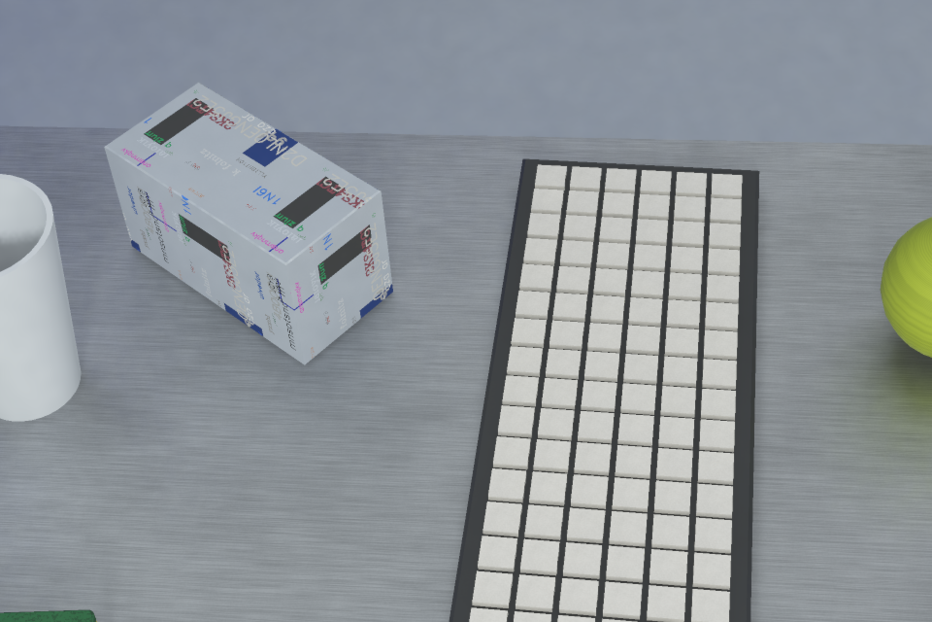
[request] What's the range from the camera to the box at column 252, row 220, in mm? A rough figure will do.
[reply] 817 mm
[request] What's the range from the camera to the surface at column 297, row 236, in mm? A rough figure will do.
[reply] 808 mm
[request] What's the range from the camera to the surface at column 143, row 66, in mm? A rough figure will do.
[reply] 2324 mm
[request] What's the range from the camera to the surface at column 739, row 479, in mm? A rough figure will do.
[reply] 771 mm
[request] What's the range from the camera to the surface at column 595, row 9, in mm? A rough figure will do.
[reply] 2360 mm
[request] What's the range from the camera to the surface at column 623, row 126, in mm? A rough figure will do.
[reply] 2188 mm
